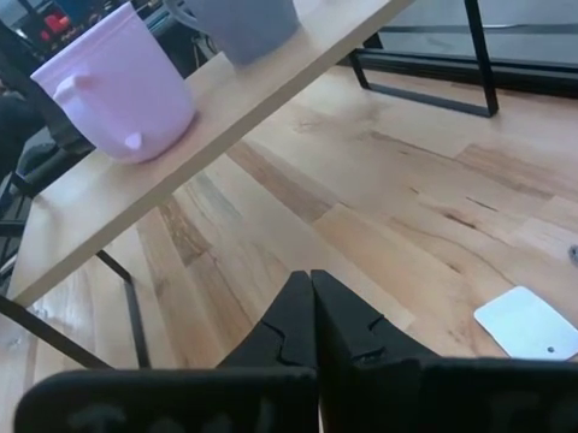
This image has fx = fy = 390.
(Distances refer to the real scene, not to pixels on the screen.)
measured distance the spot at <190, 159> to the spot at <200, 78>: 6.8 inches.
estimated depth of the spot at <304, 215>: 15.9 inches.
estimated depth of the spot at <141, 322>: 16.1 inches.
